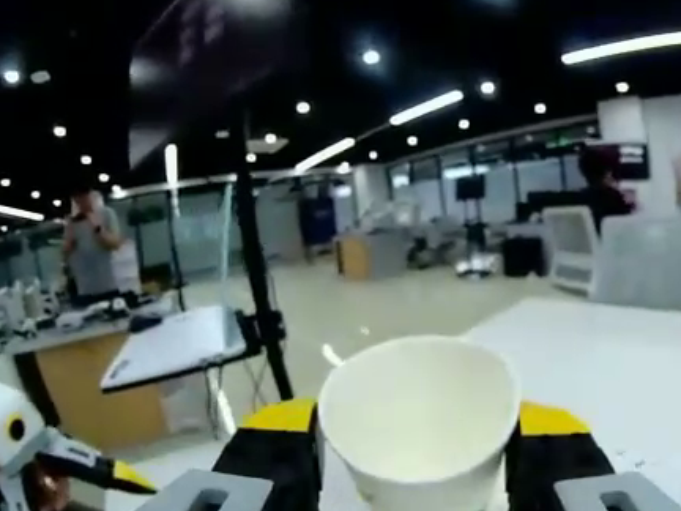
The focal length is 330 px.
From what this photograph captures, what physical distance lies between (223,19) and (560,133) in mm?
5380

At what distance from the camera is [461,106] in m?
4.997

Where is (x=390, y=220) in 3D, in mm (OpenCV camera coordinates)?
(842, -607, 5652)

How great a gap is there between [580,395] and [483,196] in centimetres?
430.3

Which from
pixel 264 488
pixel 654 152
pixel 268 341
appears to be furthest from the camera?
pixel 654 152

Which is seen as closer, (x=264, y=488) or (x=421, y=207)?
(x=264, y=488)

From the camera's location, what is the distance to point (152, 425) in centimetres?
153.6

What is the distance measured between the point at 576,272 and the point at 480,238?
3544 millimetres

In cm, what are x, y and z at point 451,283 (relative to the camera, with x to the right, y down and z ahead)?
(153.5, 38.8, 445.7)

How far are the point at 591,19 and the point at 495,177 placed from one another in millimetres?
3368

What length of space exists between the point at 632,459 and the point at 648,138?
495.6 cm

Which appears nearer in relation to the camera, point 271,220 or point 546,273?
point 546,273

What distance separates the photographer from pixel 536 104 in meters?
4.238

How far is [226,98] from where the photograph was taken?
45.6 centimetres

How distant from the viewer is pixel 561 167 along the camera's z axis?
425.1cm

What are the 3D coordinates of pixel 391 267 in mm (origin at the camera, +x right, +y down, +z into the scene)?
(856, 199, 5556)

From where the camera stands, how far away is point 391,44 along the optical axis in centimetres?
298.7

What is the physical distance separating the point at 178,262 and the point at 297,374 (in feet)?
14.473

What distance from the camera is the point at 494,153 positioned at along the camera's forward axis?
4.902m

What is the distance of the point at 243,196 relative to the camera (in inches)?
24.86

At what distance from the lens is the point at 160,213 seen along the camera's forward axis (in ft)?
18.908

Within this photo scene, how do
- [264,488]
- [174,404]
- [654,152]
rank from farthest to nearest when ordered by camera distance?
[654,152]
[174,404]
[264,488]

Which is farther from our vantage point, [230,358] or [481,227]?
[481,227]
